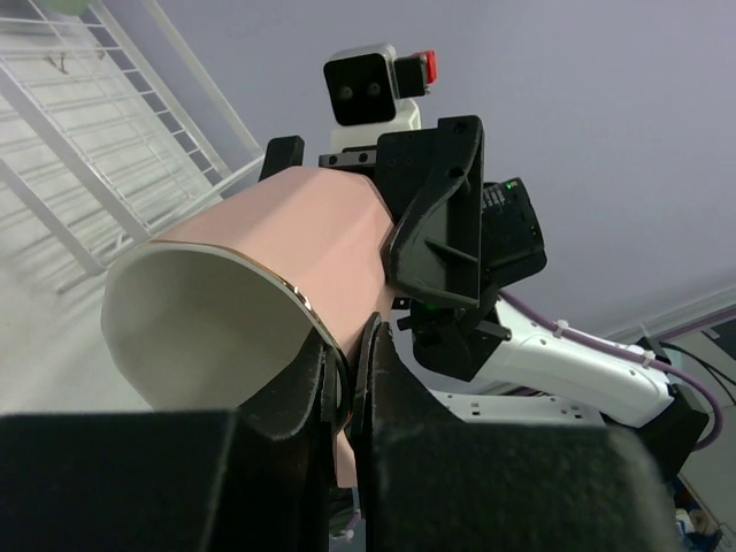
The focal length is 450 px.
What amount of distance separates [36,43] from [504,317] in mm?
541

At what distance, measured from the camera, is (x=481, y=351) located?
1.178 ft

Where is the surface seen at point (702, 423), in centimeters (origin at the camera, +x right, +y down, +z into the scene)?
(28.3, 12.5, 38.4)

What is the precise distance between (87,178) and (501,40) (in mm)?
491

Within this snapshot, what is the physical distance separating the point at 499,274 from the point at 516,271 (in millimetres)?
13

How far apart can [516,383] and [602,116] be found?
404mm

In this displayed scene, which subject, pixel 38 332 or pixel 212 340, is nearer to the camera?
pixel 212 340

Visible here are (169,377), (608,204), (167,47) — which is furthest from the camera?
(608,204)

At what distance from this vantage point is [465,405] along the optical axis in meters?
0.469

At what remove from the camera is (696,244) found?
0.654m

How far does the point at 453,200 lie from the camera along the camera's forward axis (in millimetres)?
232

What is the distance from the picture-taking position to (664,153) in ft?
1.968

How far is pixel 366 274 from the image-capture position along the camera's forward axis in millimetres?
149

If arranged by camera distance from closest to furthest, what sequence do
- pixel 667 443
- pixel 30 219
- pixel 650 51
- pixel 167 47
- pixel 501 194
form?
pixel 501 194, pixel 30 219, pixel 667 443, pixel 650 51, pixel 167 47

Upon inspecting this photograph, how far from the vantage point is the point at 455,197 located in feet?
0.760

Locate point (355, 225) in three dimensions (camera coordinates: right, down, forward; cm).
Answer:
(-0.7, -1.9, 15.6)

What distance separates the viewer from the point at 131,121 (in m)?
0.532

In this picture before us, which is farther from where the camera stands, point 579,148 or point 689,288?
point 689,288

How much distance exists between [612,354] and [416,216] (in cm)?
31.8

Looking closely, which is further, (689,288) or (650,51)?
(689,288)

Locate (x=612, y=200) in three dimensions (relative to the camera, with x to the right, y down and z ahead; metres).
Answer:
(0.339, -0.113, 0.636)

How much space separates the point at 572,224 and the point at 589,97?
176mm

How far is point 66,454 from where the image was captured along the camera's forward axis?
0.033 m
